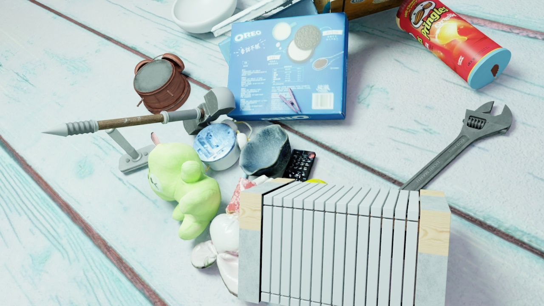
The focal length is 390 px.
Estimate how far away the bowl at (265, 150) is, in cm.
71.4
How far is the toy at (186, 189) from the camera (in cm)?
70.5
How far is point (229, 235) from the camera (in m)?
0.604
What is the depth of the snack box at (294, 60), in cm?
77.4
